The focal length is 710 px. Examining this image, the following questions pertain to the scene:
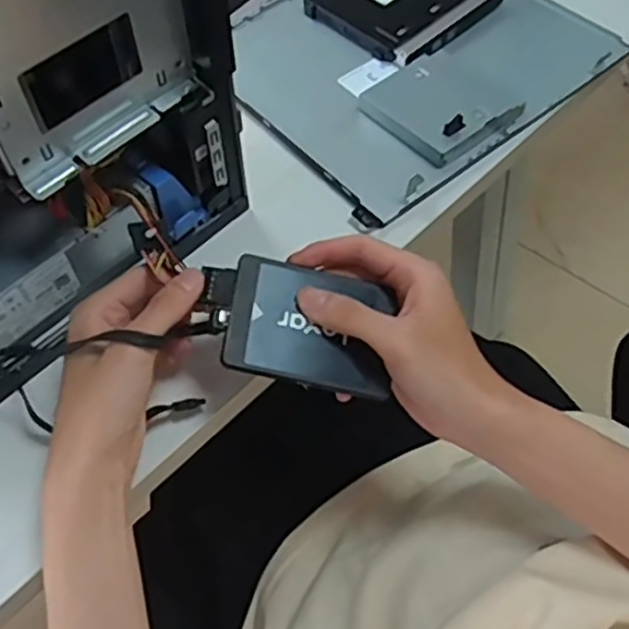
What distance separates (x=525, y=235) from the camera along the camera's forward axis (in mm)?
1407

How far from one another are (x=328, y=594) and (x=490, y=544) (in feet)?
0.36

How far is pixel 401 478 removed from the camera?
56.3cm

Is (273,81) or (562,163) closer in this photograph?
(273,81)

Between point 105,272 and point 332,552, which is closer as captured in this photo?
point 105,272

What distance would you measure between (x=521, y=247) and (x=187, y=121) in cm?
107.5

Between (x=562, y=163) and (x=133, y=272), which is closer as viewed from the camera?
(x=133, y=272)

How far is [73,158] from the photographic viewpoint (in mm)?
391

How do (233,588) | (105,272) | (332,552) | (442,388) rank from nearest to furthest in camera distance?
1. (442,388)
2. (105,272)
3. (332,552)
4. (233,588)

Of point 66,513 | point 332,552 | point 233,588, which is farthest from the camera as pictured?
point 233,588

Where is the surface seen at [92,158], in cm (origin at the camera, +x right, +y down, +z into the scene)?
(-12.6, -8.9, 39.1)

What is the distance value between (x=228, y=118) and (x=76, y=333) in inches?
6.61

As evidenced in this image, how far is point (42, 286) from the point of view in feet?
1.43

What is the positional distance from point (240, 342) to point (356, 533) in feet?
0.67

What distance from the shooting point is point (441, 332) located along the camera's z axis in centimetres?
41.1

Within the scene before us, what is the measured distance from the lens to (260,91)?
591 mm

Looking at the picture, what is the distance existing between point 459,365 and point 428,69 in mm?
303

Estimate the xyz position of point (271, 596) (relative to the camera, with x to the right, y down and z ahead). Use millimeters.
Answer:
(-32, 197, 528)

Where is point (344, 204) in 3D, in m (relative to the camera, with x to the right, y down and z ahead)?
(0.022, -0.083, 0.528)

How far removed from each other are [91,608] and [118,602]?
0.01 metres

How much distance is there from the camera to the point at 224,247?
1.751ft

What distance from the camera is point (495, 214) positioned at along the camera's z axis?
3.309ft

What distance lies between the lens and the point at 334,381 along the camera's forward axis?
1.366 ft
